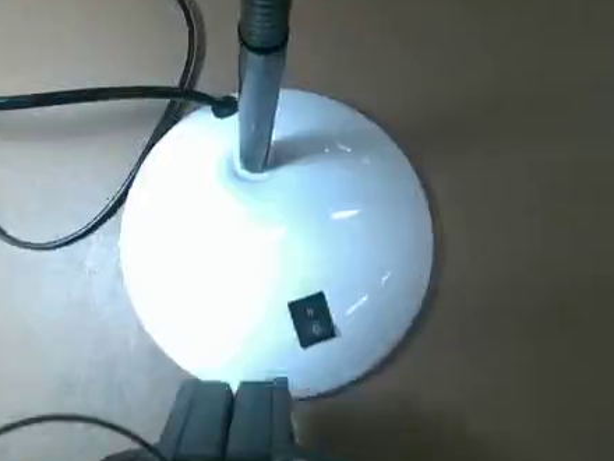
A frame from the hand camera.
Operator: camera to the stem at <261, 101> distance pls
Robot: 151 millimetres.
Operator: Can you estimate how far the spot at <508, 430> is from the stem at <261, 101>?
Robot: 191 millimetres.
Operator: Give me the depth of the spot at <6, 210>.
Robot: 238 millimetres.
Operator: Distance of the spot at <583, 213> from camera < 600 millimetres?
Robot: Yes.
Operator: distance camera the spot at <438, 99>
Robot: 267 millimetres.
